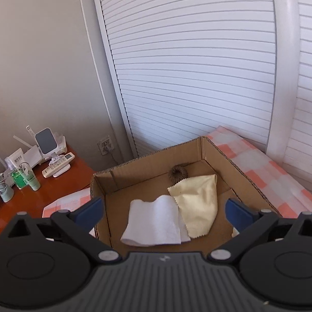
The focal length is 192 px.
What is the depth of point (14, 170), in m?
0.51
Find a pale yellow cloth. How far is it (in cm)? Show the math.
Location: (199, 205)
Edges: (180, 213), (217, 196)
Apparent size = √((217 - 180)² + (213 - 196)²) = 41 px
Real size ≈ 7.0 cm
Distance from the camera = focal length × real size / apparent size = 192 × 7.0 / 41 = 32.8 cm
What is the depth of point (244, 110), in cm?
46.9
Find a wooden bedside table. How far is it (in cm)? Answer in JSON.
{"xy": [39, 200], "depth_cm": 49.9}
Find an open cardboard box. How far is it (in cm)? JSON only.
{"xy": [226, 159], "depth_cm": 33.8}
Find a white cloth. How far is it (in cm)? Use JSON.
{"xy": [154, 223], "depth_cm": 30.1}
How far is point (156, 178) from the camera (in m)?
0.41
